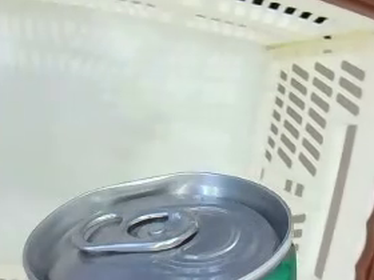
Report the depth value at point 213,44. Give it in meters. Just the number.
0.430
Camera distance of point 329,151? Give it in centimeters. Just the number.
32.8
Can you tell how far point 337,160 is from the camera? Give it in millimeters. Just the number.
318
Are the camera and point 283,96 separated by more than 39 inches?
no
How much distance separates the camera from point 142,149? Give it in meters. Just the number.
0.425
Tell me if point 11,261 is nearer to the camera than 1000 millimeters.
yes
